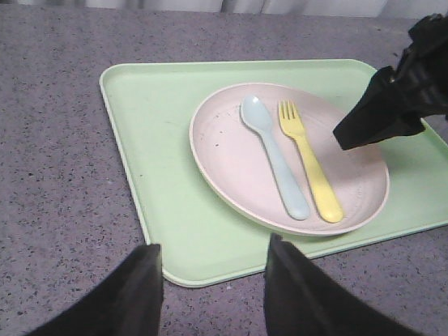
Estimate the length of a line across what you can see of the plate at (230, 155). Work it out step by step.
Real size ≈ 19.5 cm
Edges: (202, 102), (374, 217)
Apparent size = √((374 - 202)² + (217 - 102)²) = 207 px
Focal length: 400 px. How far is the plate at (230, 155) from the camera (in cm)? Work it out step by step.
Depth = focal length × real size / apparent size = 400 × 19.5 / 207 = 37.7 cm
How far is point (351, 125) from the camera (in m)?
0.329
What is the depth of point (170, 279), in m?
0.290
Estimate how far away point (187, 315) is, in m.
0.286
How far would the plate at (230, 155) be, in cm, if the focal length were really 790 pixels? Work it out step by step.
Depth = focal length × real size / apparent size = 790 × 19.5 / 207 = 74.4 cm
